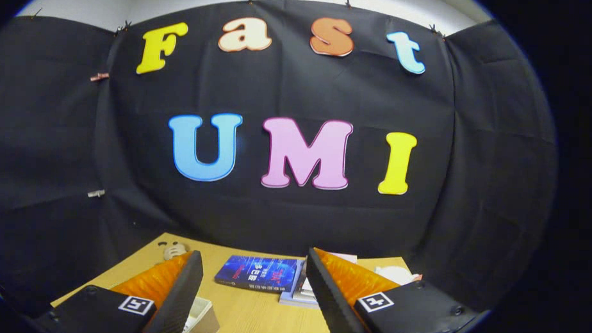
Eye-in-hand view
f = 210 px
Looking at this photo, what's the depth of the blue book at x=259, y=271?
A. 62.7 centimetres
B. 132.2 centimetres
C. 29.8 centimetres
D. 14.1 centimetres
A. 62.7 centimetres
How far is the spot at x=100, y=229 from me, looking through this camera?
A. 346.0 centimetres
B. 73.8 centimetres
C. 159.8 centimetres
B. 73.8 centimetres
I need to know: is the spot at x=345, y=178 over 200 centimetres from the camera?
A. No
B. Yes
A. No
Depth estimate for the spot at x=296, y=209, please.
A. 87.5 centimetres
B. 36.3 centimetres
C. 56.4 centimetres
A. 87.5 centimetres
how far the blue book at x=259, y=271 from the spot at x=421, y=142
A. 91.0 centimetres
B. 193.8 centimetres
A. 91.0 centimetres
